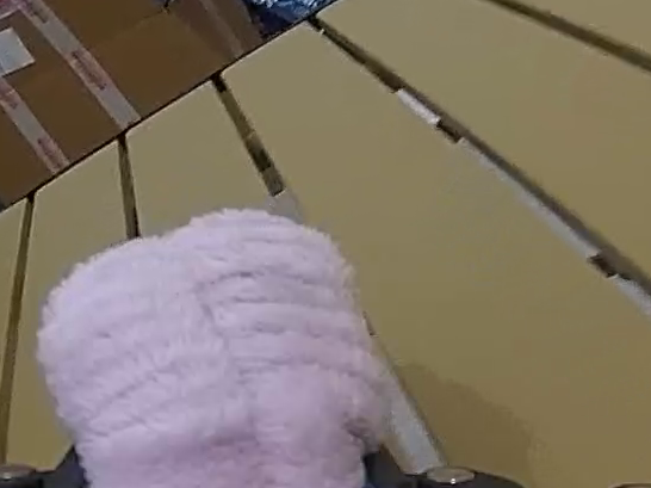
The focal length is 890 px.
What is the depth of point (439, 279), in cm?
19.9
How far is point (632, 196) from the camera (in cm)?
18.2
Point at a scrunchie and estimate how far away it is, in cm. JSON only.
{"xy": [216, 440], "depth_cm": 10.7}
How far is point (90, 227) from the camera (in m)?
0.351
